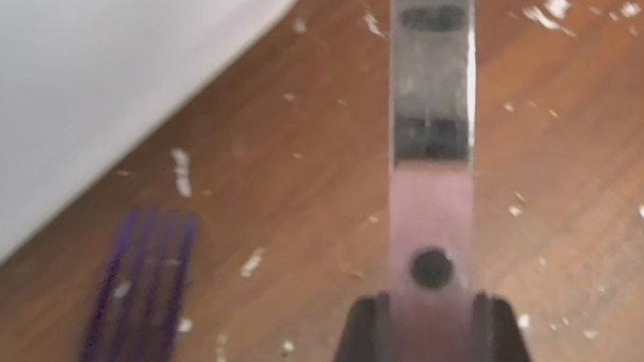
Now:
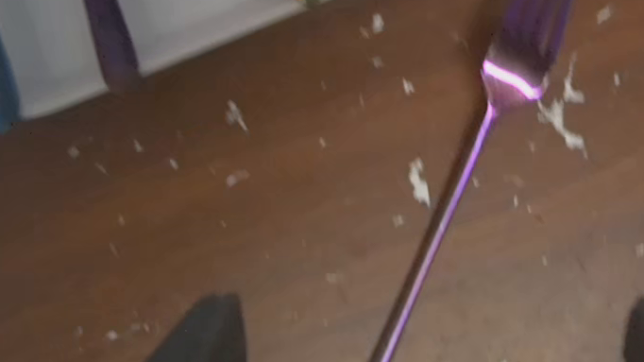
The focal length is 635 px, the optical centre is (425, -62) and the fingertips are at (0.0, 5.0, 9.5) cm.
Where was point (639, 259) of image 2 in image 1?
out of view
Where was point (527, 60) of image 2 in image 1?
out of view
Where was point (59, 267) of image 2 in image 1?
out of view
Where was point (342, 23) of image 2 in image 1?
out of view
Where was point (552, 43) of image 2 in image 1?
out of view
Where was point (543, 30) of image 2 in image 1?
[124, 358]
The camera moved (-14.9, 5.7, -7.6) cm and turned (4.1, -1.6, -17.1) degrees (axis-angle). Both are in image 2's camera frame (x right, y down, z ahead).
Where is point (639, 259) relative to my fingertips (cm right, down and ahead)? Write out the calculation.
Same point in image 1: out of view, so can't triangulate
Depth ~ 24.6 cm
Right of the camera ~ 8.3 cm
Down from the camera ~ 11.6 cm
From the fingertips = (right, down, depth) - fingertips = (8.3, 11.6, 24.6) - (0.0, 5.0, 9.5) = (8.3, 6.6, 15.1) cm
Would the fingertips close on that exact spot? no
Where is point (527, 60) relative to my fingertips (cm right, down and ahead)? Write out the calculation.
Same point in image 1: out of view, so can't triangulate
Depth ~ 24.0 cm
Right of the camera ~ 3.8 cm
Down from the camera ~ 4.3 cm
From the fingertips = (right, down, depth) - fingertips = (3.8, 4.3, 24.0) - (0.0, 5.0, 9.5) = (3.8, -0.7, 14.5) cm
Would the fingertips close on that exact spot? no
